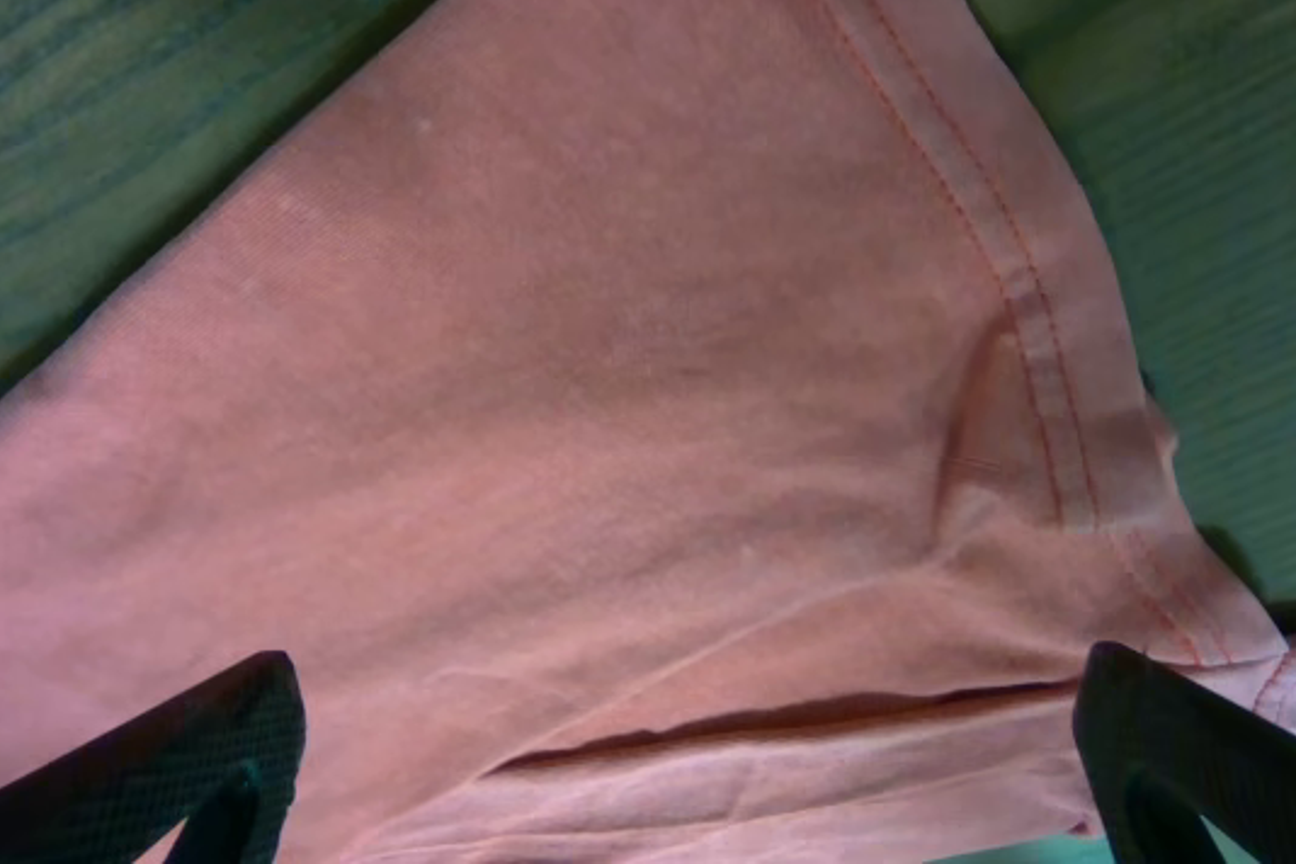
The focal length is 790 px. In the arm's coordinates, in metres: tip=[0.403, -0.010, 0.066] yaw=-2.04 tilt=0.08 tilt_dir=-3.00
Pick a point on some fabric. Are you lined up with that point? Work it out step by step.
Fabric: pixel (605, 416)
Going straight down, the gripper lands at: (666, 414)
Offset right in the picture ≈ -0.013 m
Offset up in the picture ≈ 0.000 m
Picture right, in the arm's axes = (cos(yaw), sin(yaw)) = (cos(-2.04), sin(-2.04)) = (-0.452, -0.892)
Picture up, in the arm's axes = (-sin(yaw), cos(yaw)) = (0.892, -0.452)
Move = offset right × picture right + offset up × picture up = -0.013 × (-0.452, -0.892) + 0.000 × (0.892, -0.452) = (0.006, 0.012) m
Goal = tip + move = (0.403, -0.010) + (0.006, 0.012) = (0.409, 0.002) m
Distance to move = √(0.006² + 0.012²) = 0.013 m
Lined up (within 0.02 m)? 0.013 < 0.02, so yes
